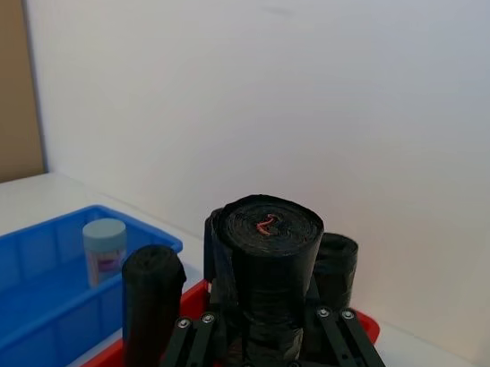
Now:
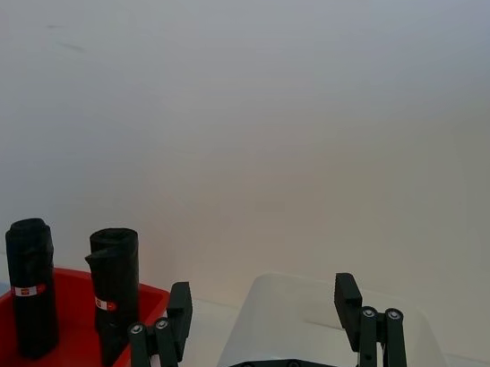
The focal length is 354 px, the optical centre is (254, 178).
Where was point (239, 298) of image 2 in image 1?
[455, 341]
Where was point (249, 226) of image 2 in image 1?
out of view
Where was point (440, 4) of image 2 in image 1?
out of view
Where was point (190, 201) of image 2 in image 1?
[404, 205]
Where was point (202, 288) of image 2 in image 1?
[401, 315]
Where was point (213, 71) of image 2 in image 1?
[470, 28]
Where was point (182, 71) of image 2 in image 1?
[420, 31]
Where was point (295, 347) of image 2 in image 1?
out of view
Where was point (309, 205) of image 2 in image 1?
out of view
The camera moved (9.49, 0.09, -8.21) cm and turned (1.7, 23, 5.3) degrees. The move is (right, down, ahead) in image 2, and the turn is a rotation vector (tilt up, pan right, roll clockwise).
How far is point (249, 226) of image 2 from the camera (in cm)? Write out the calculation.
Match in image 1: out of view, so can't triangulate
Depth: about 49.5 cm
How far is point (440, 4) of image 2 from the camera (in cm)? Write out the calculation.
Match in image 1: out of view, so can't triangulate
Depth: about 37.6 cm
